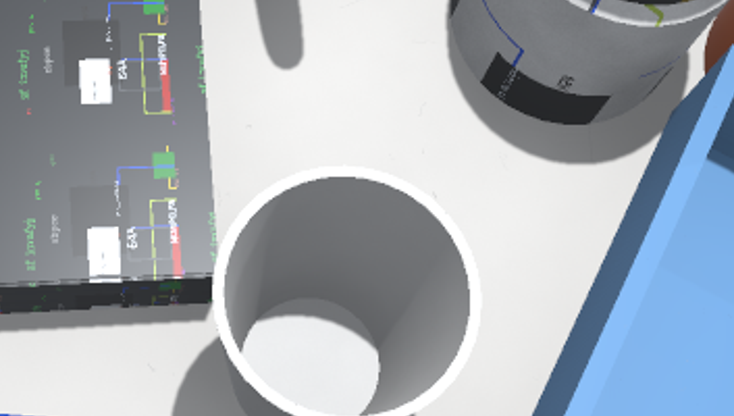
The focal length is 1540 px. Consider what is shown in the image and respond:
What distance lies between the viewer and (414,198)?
1.367 ft

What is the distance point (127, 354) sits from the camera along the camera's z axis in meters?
0.48

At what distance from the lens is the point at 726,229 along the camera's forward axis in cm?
52.3

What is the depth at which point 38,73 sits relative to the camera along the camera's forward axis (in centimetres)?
47.3
